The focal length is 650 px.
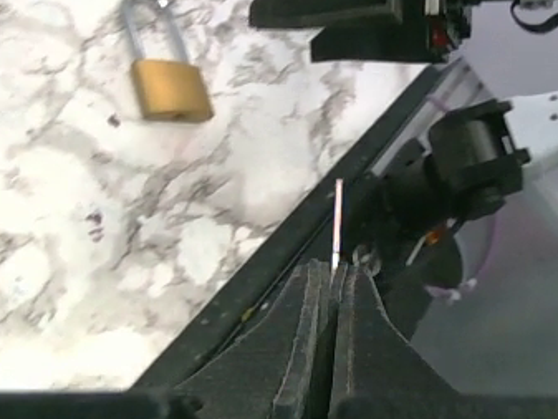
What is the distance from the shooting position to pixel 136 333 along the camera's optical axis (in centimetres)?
42.7

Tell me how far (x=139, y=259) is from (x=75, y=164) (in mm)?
75

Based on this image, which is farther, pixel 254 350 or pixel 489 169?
pixel 489 169

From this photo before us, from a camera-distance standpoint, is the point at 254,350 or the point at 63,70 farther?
the point at 63,70

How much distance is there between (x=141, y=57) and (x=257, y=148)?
0.12 m

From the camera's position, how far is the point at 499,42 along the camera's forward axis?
80.0 centimetres

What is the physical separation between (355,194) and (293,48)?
157 millimetres

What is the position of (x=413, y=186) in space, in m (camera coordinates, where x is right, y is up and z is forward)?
(0.123, 0.021, 0.585)

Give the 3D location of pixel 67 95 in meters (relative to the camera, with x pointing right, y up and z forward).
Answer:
(-0.144, 0.079, 0.466)

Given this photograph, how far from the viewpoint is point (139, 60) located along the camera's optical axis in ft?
1.64

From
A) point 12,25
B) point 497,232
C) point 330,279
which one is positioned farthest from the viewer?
point 497,232

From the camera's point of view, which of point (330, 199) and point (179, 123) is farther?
point (330, 199)

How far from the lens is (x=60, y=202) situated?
43.2 cm

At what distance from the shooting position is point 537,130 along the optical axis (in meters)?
0.51

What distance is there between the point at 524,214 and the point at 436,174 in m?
0.28

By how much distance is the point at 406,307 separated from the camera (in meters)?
0.58

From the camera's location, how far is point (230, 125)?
1.796 feet

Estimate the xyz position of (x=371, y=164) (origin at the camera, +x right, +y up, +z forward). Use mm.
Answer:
(93, 45, 642)

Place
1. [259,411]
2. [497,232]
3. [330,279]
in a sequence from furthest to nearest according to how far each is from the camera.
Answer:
1. [497,232]
2. [330,279]
3. [259,411]

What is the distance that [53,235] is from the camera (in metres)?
0.42

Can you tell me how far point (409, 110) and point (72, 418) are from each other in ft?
2.35

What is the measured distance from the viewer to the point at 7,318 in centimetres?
38.6

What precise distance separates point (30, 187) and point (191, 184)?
116mm
